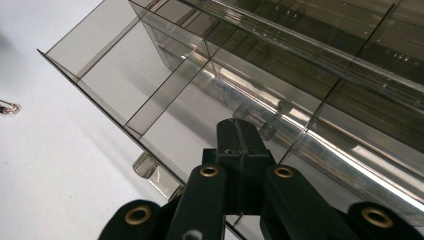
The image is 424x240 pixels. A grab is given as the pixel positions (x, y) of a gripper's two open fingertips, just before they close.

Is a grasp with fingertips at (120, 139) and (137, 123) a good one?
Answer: No

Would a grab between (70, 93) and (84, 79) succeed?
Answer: Yes

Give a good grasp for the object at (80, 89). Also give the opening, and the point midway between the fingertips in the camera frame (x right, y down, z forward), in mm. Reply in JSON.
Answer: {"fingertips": [[79, 105], [97, 88]], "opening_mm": 26, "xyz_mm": [-133, -25, 234]}

